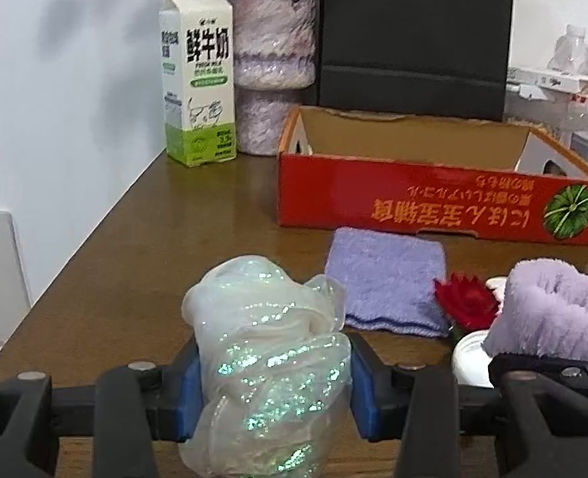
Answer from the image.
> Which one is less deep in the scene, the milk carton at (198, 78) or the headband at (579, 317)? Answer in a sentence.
The headband is closer.
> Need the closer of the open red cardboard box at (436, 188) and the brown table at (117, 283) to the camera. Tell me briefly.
The brown table, I think.
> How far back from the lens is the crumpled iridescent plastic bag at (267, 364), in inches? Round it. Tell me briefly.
Roughly 5 inches from the viewpoint.
